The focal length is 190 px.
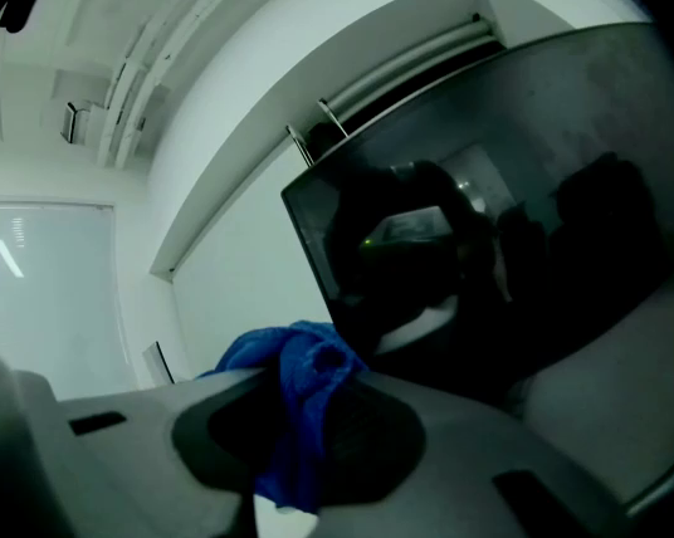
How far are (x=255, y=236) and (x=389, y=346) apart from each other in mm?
682

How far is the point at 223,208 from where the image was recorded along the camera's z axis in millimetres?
752

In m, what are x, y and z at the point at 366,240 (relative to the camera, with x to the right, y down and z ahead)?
(0.012, -0.012, 0.079)

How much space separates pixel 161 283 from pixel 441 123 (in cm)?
159.5

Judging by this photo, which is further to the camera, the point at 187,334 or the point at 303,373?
the point at 187,334

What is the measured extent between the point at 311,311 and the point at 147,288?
1240mm

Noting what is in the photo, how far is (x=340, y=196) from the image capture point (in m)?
0.08

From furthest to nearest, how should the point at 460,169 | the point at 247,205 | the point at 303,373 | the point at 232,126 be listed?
1. the point at 247,205
2. the point at 232,126
3. the point at 303,373
4. the point at 460,169

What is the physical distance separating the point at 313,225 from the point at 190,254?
1.17m

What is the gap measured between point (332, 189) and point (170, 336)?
144.7 centimetres

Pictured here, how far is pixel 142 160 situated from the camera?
1.08m

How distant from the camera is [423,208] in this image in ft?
0.23

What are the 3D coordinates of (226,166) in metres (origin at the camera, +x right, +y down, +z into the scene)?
(-0.414, -0.403, 0.606)

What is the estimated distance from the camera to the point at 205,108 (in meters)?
0.61

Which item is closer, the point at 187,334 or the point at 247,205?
the point at 247,205

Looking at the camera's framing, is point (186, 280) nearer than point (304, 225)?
No

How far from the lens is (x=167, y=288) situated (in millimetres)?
1031

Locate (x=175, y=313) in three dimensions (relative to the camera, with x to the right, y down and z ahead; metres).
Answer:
(-1.103, 0.315, 1.012)

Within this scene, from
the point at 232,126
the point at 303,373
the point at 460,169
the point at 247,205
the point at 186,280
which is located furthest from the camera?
the point at 186,280

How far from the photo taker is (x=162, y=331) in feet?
2.94

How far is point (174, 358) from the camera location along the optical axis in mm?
879

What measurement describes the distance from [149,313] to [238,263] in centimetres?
88.2

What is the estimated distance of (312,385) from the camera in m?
0.08
